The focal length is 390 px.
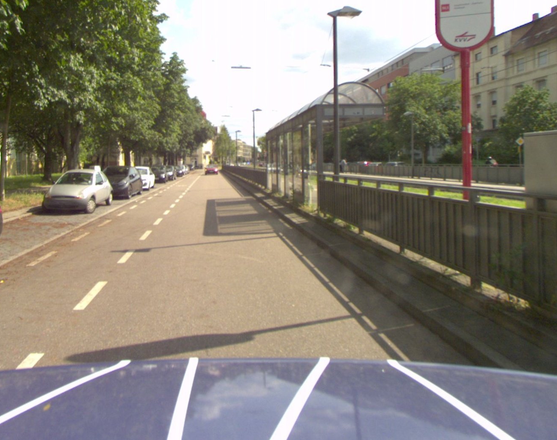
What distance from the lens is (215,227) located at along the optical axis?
10.1 meters

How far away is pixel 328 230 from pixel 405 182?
59.6 feet

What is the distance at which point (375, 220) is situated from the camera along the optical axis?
6.35 metres

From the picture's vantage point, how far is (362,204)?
6860 millimetres

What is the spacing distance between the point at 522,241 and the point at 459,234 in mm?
902

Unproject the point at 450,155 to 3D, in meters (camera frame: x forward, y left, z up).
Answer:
(48.13, -18.37, 7.54)

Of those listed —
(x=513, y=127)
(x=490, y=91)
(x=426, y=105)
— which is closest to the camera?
(x=513, y=127)

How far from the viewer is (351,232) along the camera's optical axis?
292 inches

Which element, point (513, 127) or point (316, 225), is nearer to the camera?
point (316, 225)

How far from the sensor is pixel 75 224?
10.4 meters

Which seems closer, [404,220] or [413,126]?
[404,220]

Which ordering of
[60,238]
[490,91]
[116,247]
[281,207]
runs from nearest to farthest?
1. [116,247]
2. [60,238]
3. [281,207]
4. [490,91]

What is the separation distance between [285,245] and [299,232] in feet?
3.03

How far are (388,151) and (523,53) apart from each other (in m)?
19.8

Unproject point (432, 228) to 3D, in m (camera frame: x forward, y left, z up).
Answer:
(4.87, -1.62, -0.05)

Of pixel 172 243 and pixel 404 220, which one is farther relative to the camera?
pixel 172 243

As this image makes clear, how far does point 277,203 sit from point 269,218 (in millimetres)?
2569

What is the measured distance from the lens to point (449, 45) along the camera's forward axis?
4308 mm

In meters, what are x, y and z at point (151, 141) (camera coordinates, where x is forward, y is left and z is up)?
(27.98, 9.94, 5.94)

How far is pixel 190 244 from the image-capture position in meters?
8.01

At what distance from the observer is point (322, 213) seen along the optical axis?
9206 millimetres

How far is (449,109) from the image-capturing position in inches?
2082

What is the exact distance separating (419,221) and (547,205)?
1.75 meters
